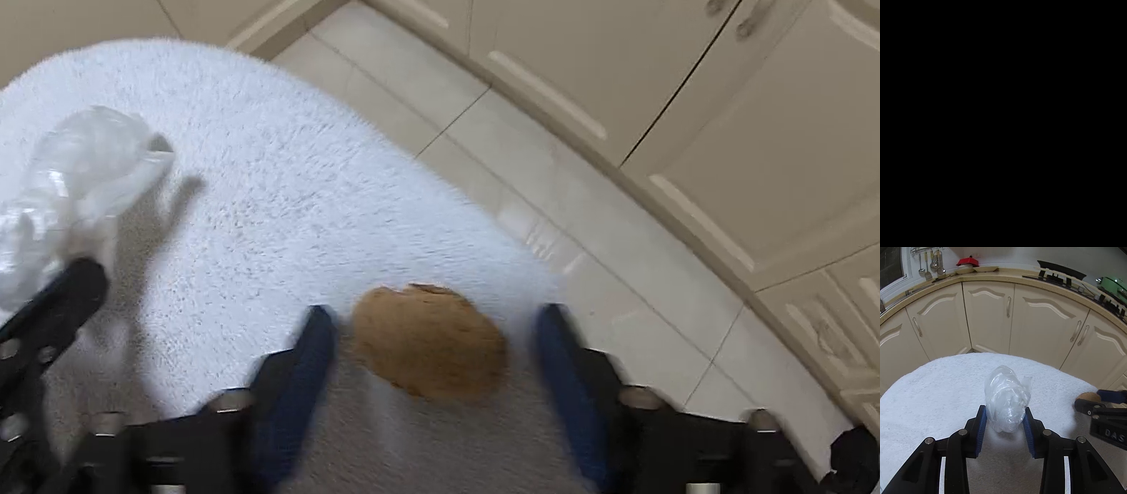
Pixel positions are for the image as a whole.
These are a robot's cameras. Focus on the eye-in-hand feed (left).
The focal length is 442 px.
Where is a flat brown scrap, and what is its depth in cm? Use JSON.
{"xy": [429, 340], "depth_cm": 10.0}
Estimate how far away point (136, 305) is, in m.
0.121
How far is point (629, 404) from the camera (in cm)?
6.9
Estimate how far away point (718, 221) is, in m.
0.665
